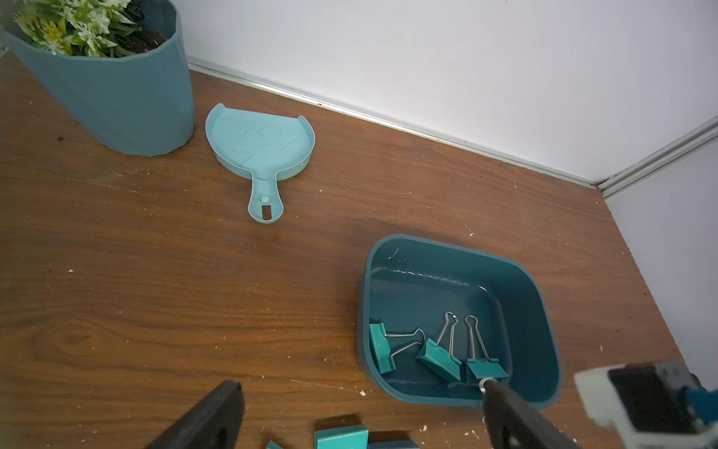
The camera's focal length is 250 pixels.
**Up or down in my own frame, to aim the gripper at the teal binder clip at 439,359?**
down

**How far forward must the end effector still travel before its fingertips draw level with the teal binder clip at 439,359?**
15.0 cm

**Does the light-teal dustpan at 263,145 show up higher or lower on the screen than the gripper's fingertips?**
higher

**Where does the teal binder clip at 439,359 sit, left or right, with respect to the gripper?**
right

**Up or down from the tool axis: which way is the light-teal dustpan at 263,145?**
up

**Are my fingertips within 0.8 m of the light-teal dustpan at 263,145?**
yes

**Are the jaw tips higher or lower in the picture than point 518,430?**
higher

